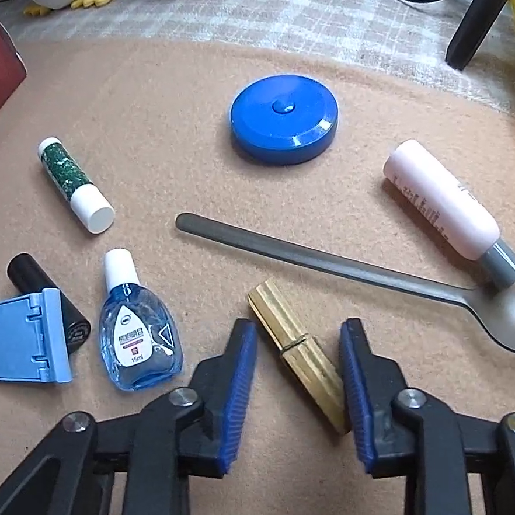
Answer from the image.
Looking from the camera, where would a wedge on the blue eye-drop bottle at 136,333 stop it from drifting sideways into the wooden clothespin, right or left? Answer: Right
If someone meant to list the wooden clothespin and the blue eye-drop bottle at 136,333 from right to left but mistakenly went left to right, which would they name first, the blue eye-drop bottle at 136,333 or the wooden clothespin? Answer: The blue eye-drop bottle
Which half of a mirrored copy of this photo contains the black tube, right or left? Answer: Right
